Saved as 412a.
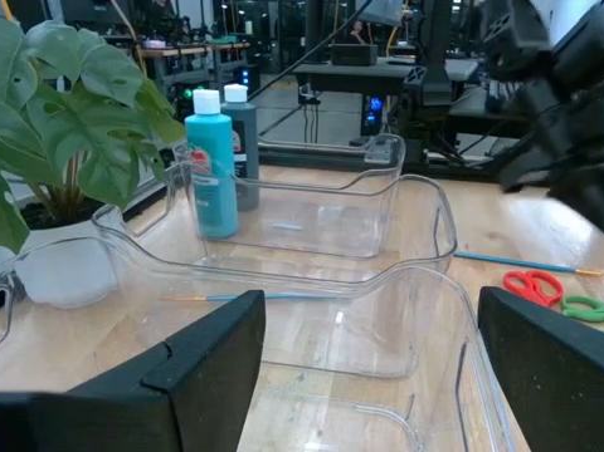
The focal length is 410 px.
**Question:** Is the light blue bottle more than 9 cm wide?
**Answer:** No.

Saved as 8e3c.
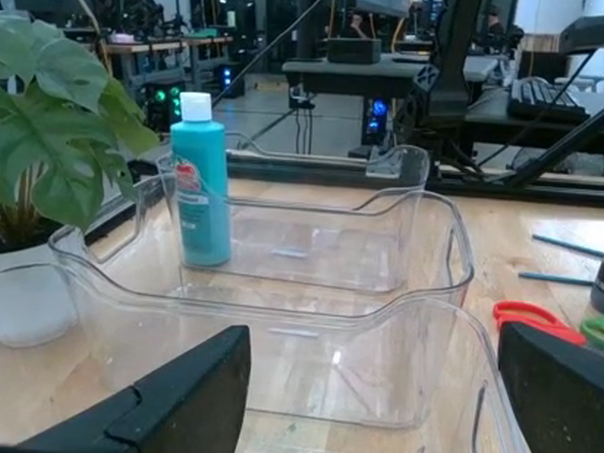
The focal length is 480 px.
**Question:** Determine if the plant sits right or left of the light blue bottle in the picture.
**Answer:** Left.

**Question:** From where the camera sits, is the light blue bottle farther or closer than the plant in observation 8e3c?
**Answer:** Farther.

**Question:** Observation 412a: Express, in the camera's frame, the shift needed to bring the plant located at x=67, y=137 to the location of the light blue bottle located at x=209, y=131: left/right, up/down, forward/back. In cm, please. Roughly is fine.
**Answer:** 4 cm to the right; 5 cm up; 18 cm forward.

